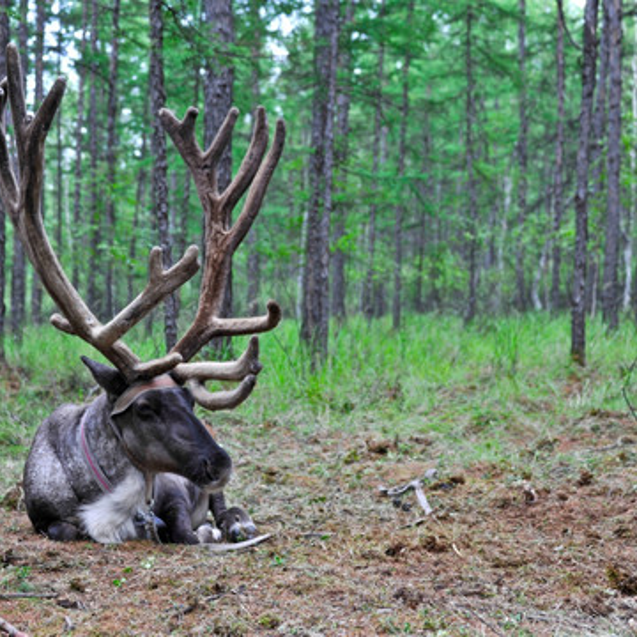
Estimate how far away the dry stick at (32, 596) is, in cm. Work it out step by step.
Edge pixels: (0, 596), (58, 595)
Real size ≈ 25.9 cm
Size in pixels = √((58 - 0)² + (596 - 595)²) = 58 px
Focal length ≈ 680 px
Distance from the camera = focal length · real size / size in pixels = 680 · 25.9 / 58 = 303.7 cm
